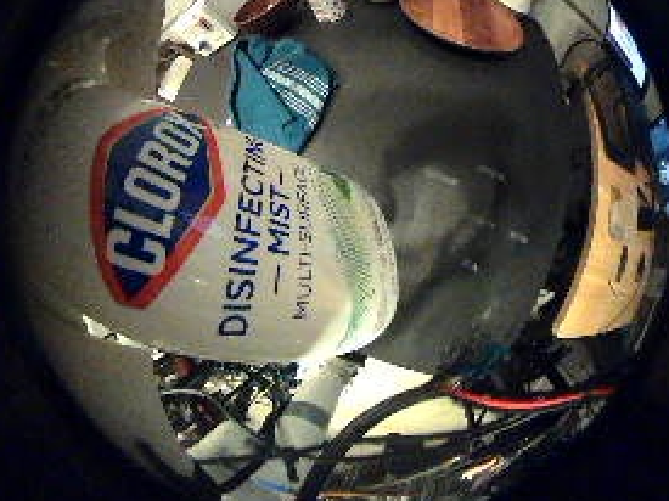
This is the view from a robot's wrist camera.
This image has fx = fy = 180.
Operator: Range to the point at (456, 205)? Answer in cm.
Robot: 22.3cm
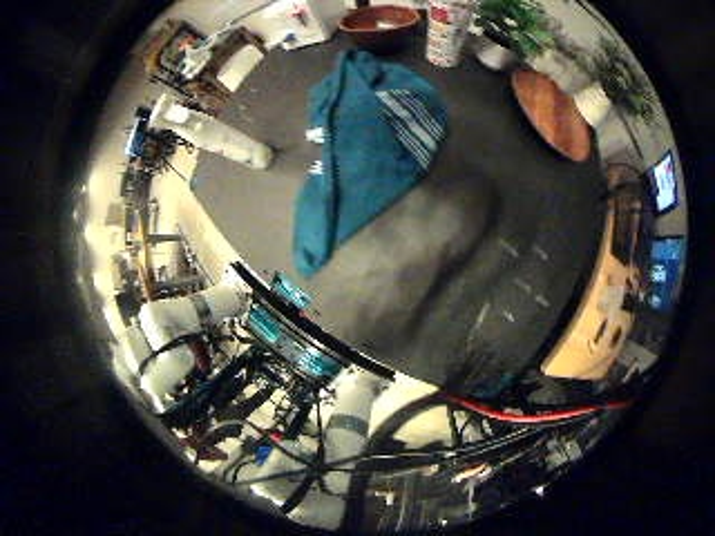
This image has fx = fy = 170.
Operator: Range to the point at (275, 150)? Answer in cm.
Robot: 31.0cm
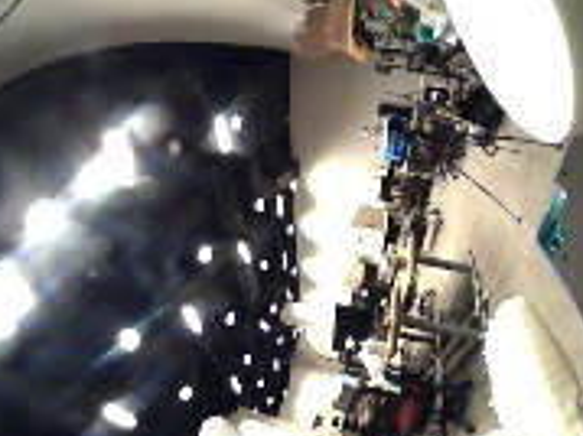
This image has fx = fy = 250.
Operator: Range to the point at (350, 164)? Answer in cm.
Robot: 568.2cm
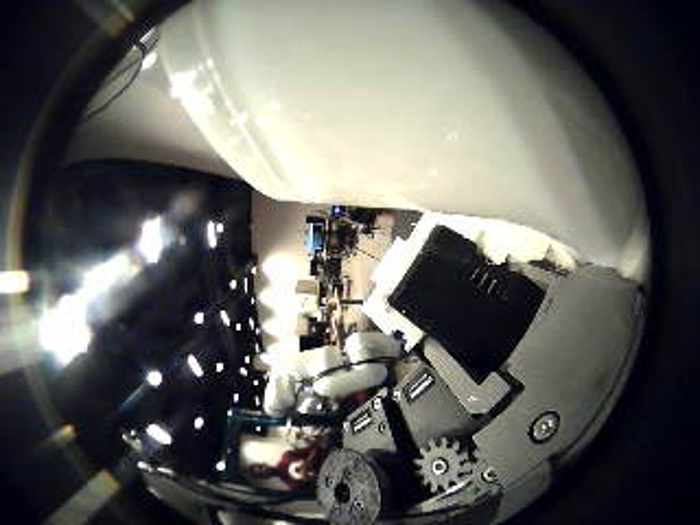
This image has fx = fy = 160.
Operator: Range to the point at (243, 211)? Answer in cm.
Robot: 504.4cm
